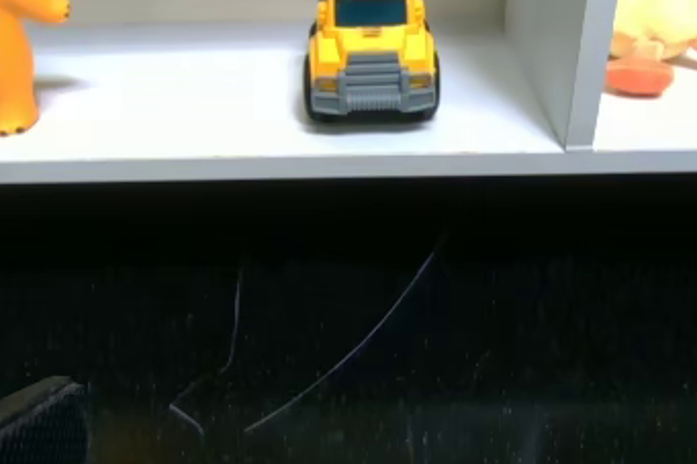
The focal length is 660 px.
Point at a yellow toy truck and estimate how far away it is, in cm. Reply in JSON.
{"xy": [373, 56], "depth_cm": 28.6}
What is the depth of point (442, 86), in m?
0.354
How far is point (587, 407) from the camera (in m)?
0.290
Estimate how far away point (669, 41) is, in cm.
34.7
